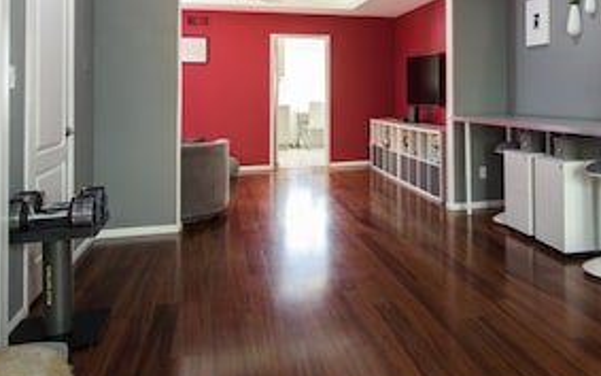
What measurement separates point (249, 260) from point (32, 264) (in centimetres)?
127

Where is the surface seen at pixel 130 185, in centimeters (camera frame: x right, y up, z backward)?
(-133, 6, -467)

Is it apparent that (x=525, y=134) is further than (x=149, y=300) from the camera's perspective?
Yes

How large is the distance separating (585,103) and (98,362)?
3.63m

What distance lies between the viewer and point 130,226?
4.70 metres

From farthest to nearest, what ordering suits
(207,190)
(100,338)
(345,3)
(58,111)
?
1. (345,3)
2. (207,190)
3. (58,111)
4. (100,338)

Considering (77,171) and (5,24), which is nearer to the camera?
(5,24)

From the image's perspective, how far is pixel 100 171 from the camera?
4.64m

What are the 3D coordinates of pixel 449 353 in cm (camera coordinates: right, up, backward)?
(67, -71, -240)

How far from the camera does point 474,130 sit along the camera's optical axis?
5114mm

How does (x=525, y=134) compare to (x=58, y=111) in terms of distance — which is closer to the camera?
(x=58, y=111)

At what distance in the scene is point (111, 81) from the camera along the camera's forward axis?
455 cm

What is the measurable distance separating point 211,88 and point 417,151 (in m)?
3.60

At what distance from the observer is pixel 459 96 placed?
5056 mm

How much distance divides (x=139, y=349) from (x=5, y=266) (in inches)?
26.2

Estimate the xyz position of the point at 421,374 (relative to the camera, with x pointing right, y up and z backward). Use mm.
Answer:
(510, -741, -2252)

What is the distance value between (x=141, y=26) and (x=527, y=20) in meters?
3.42

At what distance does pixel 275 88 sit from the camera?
8316 mm

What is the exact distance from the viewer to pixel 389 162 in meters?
7.23

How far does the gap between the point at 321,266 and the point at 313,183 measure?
3.42 metres

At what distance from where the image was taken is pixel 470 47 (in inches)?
196

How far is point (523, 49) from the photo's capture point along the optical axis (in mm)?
4776

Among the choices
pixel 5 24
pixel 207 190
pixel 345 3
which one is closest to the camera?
pixel 5 24
